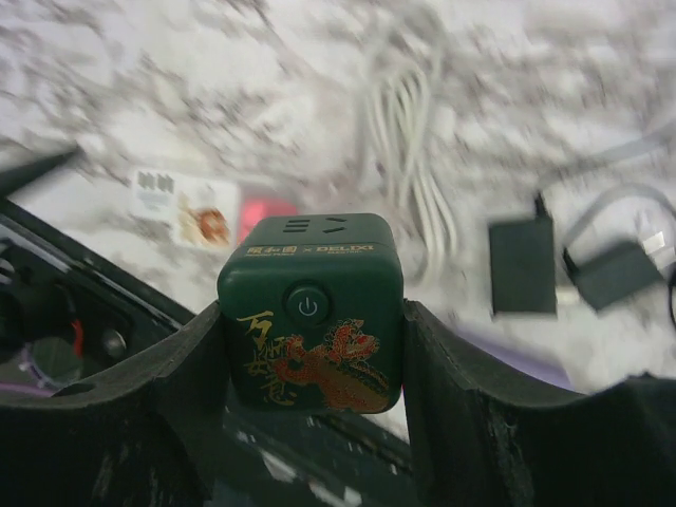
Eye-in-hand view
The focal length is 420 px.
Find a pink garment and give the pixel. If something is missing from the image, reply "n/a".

n/a

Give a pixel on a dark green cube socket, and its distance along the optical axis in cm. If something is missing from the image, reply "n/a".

<310, 313>, 11.9 centimeters

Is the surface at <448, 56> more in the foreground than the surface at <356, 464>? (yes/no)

yes

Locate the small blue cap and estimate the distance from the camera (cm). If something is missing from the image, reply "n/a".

n/a

